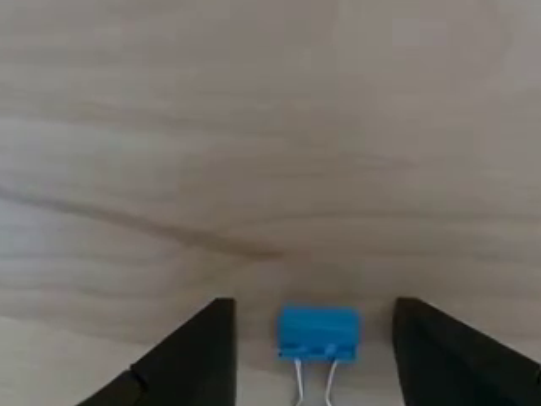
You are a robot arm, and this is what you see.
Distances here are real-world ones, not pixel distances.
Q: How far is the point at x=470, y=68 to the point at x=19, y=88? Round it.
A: 0.08 metres
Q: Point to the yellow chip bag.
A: I can't see the yellow chip bag here.
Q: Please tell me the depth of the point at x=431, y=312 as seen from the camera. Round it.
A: 0.10 metres
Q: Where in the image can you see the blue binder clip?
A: x=318, y=332
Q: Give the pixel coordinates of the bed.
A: I'd need a view that shows the bed, and this one doesn't.
